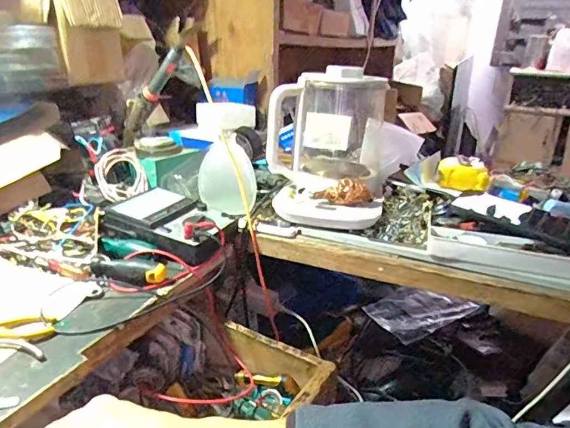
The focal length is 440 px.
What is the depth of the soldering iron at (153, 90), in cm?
77.2
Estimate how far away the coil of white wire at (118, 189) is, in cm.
76.4
